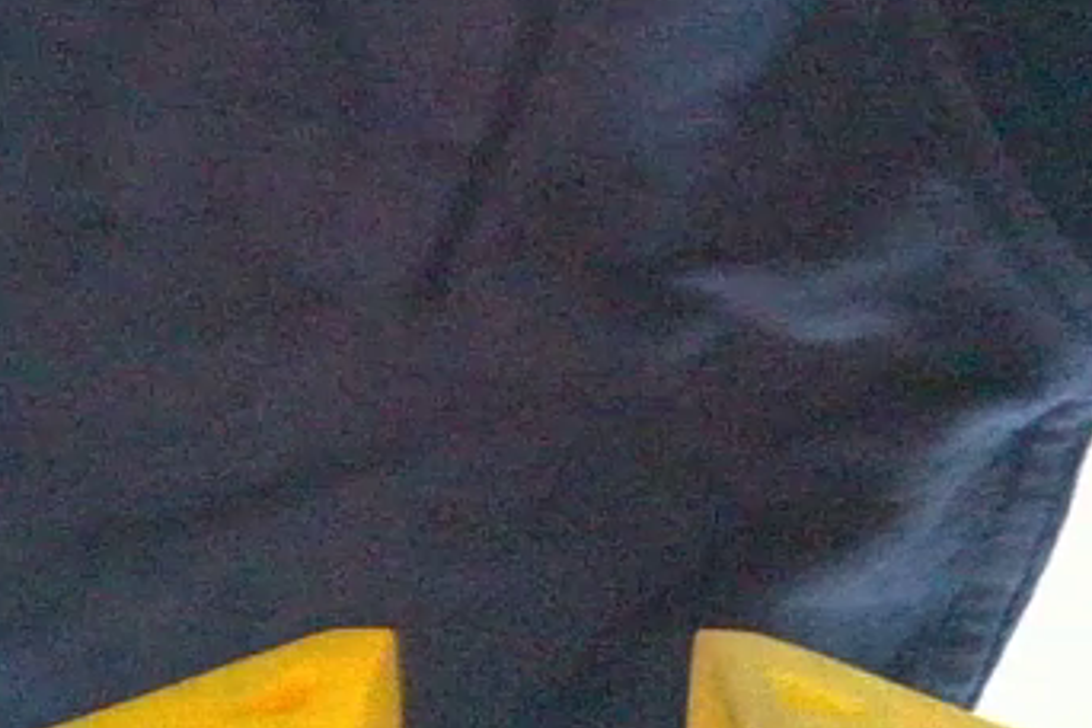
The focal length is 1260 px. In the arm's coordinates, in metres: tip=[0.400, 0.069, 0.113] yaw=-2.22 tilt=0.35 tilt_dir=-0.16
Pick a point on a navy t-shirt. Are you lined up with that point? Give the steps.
Navy t-shirt: pixel (154, 52)
Spot straight below the gripper: (653, 362)
Gap right in the picture ~ -0.079 m
Gap up in the picture ~ 0.047 m
Picture right, in the arm's axes = (cos(yaw), sin(yaw)) = (cos(-2.22), sin(-2.22)) = (-0.605, -0.797)
Picture up, in the arm's axes = (-sin(yaw), cos(yaw)) = (0.797, -0.605)
Move = gap right * picture right + gap up * picture up = -0.079 * (-0.605, -0.797) + 0.047 * (0.797, -0.605) = (0.085, 0.035) m
New position = tip + move = (0.400, 0.069) + (0.085, 0.035) = (0.485, 0.104) m
Distance to move = sqrt(0.085**2 + 0.035**2) = 0.092 m
Lined up (within 0.02 m)? 0.092 >= 0.02, so no
